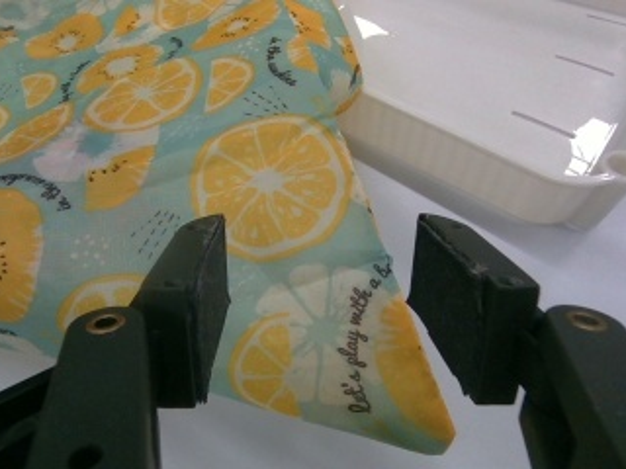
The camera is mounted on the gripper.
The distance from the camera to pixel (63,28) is 26 cm.
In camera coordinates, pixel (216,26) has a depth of 20 cm.
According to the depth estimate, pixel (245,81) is 16 cm from the camera.
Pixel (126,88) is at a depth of 17 cm.
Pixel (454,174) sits 22 cm from the camera.
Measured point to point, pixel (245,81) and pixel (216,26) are 7 cm apart.
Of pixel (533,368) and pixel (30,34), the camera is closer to pixel (533,368).
